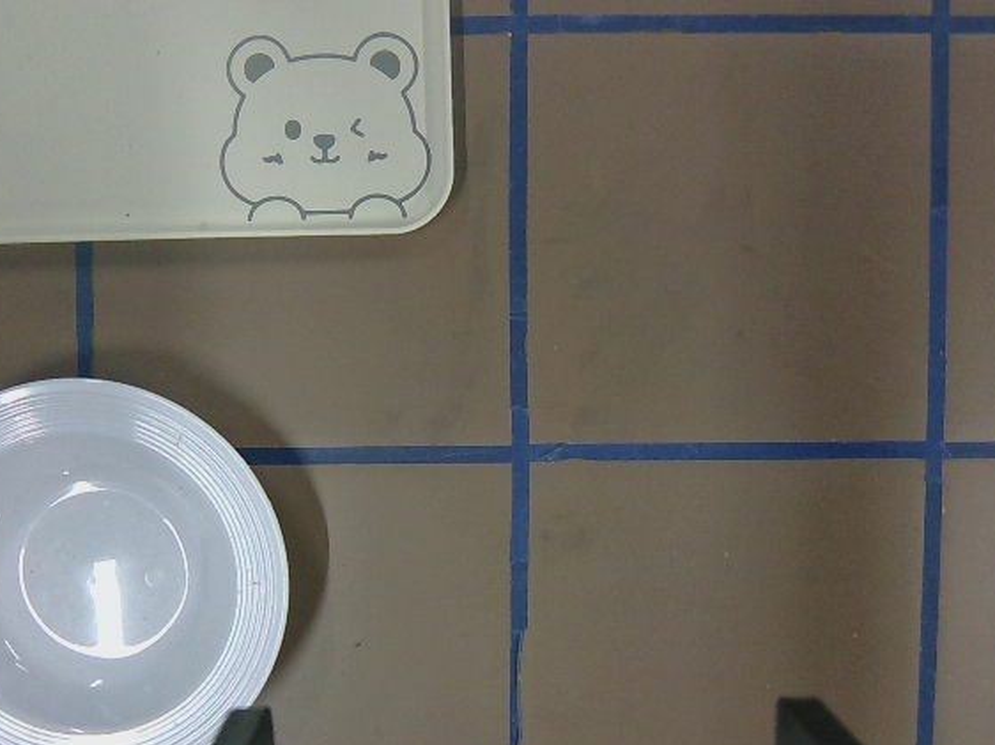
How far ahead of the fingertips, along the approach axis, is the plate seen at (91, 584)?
0.304m

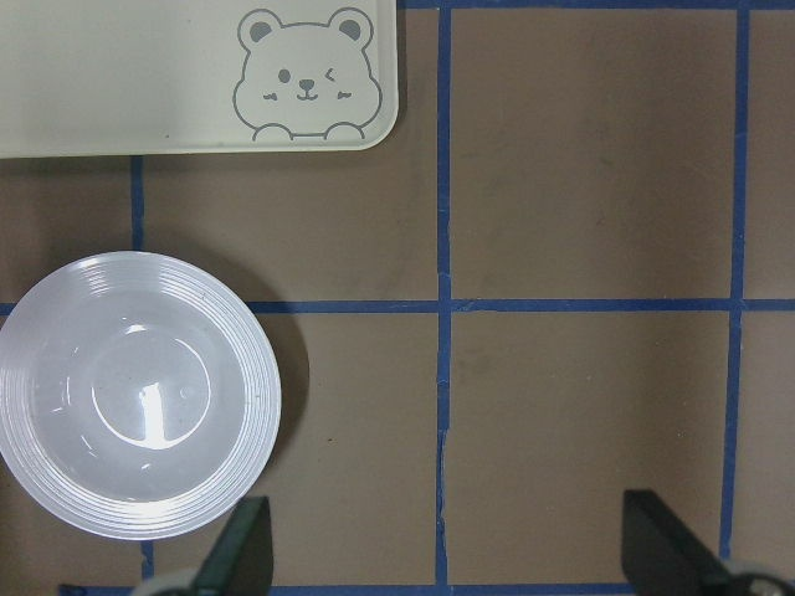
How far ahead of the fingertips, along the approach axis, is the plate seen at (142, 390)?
0.305m

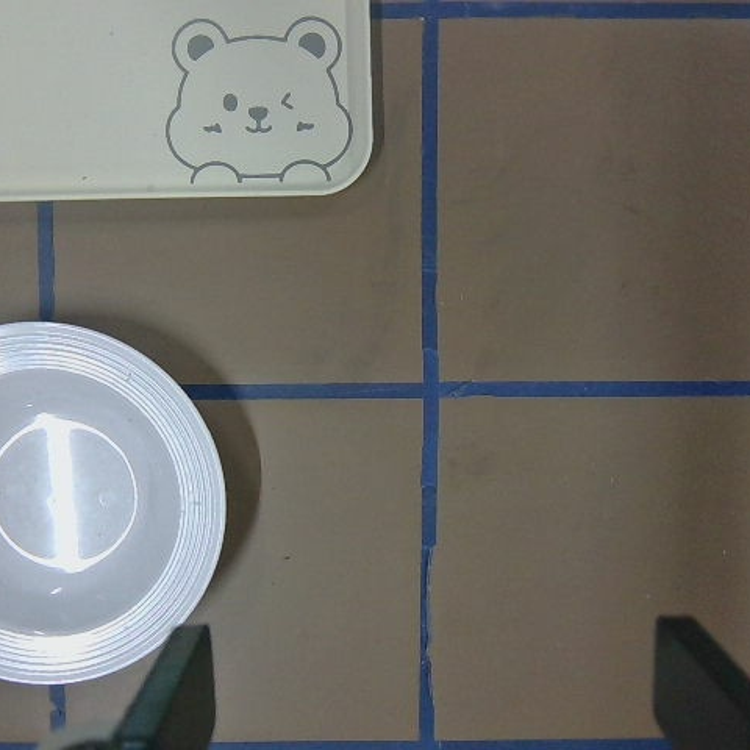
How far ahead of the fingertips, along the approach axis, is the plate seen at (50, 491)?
0.305m

